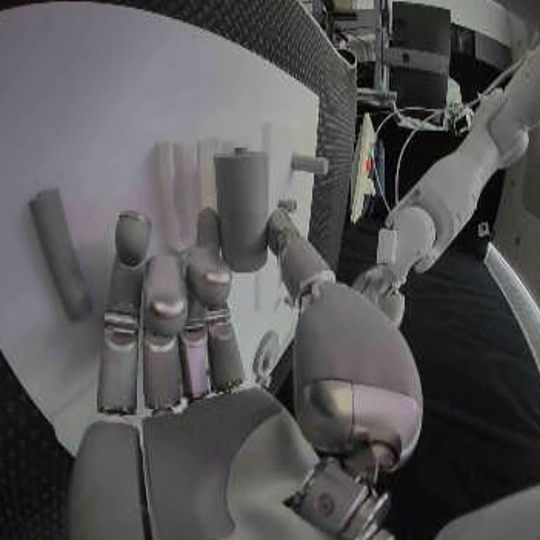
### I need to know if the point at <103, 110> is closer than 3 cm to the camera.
no

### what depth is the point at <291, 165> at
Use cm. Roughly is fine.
about 23 cm

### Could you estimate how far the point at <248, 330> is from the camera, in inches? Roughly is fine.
about 10 in

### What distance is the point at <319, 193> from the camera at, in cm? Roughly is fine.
about 37 cm

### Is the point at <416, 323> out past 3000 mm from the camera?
no

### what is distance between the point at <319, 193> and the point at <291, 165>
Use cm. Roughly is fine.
about 15 cm

